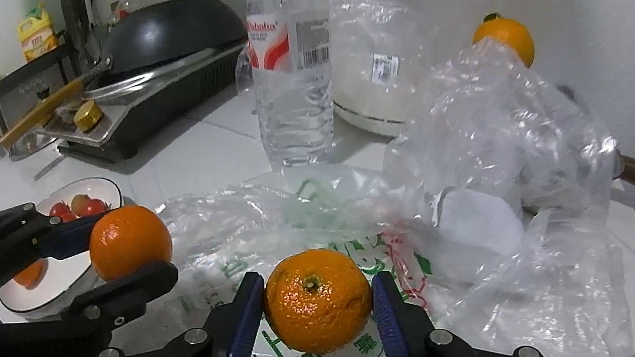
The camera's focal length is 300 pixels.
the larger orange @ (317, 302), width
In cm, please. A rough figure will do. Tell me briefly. Probably around 4 cm.
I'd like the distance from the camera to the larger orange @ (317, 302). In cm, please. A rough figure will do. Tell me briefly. I'd estimate 10 cm.
